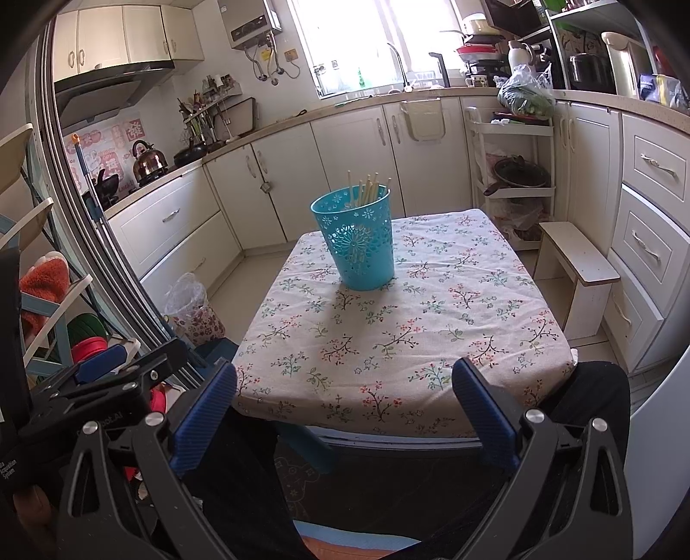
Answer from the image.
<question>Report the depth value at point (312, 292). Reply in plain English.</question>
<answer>About 50.7 cm.</answer>
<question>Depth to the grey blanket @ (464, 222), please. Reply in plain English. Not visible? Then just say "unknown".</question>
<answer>unknown</answer>
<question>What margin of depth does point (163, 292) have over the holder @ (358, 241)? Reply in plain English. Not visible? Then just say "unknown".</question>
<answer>Approximately 69.5 cm.</answer>
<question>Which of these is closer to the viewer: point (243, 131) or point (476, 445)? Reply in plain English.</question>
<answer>point (476, 445)</answer>
